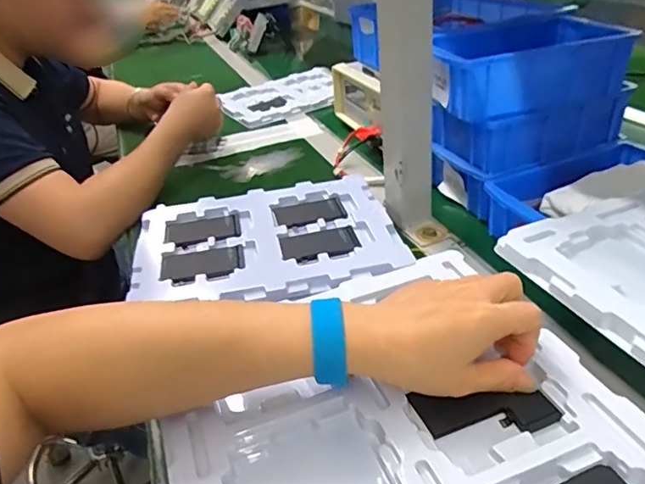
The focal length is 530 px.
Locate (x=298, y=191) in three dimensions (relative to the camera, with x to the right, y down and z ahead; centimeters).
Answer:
(-3.0, -6.2, 65.6)

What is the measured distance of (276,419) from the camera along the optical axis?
1.135 ft

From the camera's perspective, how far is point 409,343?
324mm

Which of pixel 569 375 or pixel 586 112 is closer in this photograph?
pixel 569 375

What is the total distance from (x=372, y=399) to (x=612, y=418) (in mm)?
146

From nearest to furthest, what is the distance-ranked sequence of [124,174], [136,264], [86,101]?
[136,264], [124,174], [86,101]

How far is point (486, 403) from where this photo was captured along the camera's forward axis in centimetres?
34.7

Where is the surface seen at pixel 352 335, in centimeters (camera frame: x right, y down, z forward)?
(1.8, 5.7, 32.2)

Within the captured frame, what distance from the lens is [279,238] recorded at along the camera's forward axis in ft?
1.880

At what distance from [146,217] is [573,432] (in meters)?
0.493

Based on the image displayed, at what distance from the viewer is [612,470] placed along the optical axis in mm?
301

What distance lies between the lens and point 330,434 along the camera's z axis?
34.4 cm

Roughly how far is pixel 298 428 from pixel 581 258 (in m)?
0.263

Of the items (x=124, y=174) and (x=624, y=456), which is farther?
(x=124, y=174)

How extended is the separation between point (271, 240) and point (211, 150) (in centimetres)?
36.7

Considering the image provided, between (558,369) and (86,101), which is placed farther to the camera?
(86,101)

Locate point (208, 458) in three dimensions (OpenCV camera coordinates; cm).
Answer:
(-7.0, 13.1, 32.1)

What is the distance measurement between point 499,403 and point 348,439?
4.01 inches

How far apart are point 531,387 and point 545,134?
333 millimetres

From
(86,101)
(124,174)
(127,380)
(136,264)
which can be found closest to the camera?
(127,380)

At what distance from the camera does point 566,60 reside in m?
0.528

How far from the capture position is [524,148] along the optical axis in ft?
1.918

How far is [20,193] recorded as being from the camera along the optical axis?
603mm
